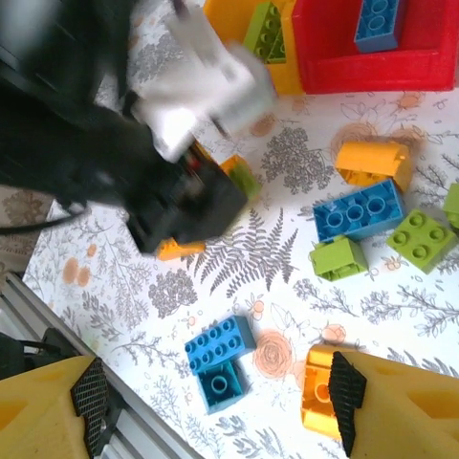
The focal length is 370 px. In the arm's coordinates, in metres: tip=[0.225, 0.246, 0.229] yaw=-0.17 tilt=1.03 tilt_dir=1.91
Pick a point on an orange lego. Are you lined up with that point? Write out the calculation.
Orange lego: pixel (364, 163)
Spot straight below the gripper: (420, 378)
Gap right in the image ≈ 0.002 m
Gap up in the image ≈ 0.148 m
Image right, in the arm's axes = (cos(yaw), sin(yaw)) = (cos(-0.17), sin(-0.17)) = (0.986, -0.169)
Image up, in the arm's axes = (-sin(yaw), cos(yaw)) = (0.169, 0.986)
Move = gap right × image right + gap up × image up = 0.002 × (0.986, -0.169) + 0.148 × (0.169, 0.986) = (0.027, 0.146) m
Goal = tip + move = (0.225, 0.246) + (0.027, 0.146) = (0.252, 0.392) m
Length of the move = √(0.027² + 0.146²) = 0.148 m
Lined up (within 0.02 m)? 0.148 ≥ 0.02, so no
